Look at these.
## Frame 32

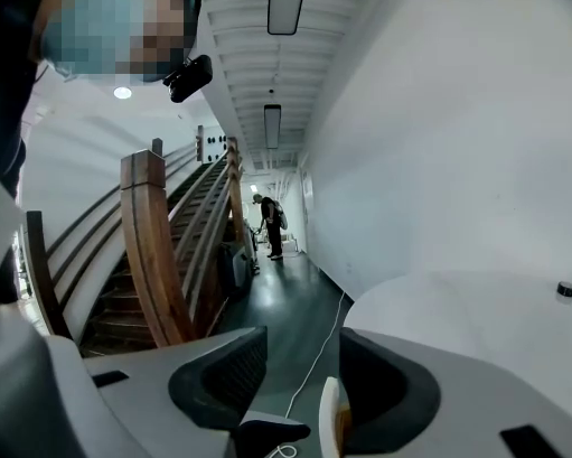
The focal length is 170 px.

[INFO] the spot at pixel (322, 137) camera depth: 2.01m.
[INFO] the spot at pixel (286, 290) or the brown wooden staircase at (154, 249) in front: The brown wooden staircase at (154, 249).
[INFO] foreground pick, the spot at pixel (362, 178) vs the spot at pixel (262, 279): The spot at pixel (362, 178).
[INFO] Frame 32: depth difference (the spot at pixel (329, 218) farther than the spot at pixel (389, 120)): 1.30m.
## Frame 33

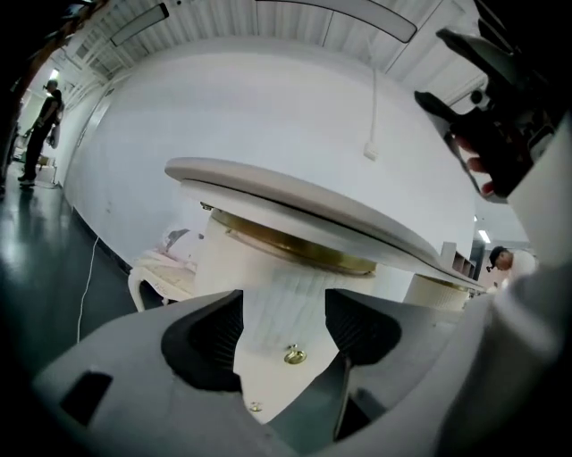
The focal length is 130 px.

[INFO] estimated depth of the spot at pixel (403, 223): 0.71m.
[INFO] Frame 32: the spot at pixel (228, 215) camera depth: 2.47m.
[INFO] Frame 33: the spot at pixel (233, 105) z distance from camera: 0.64m.
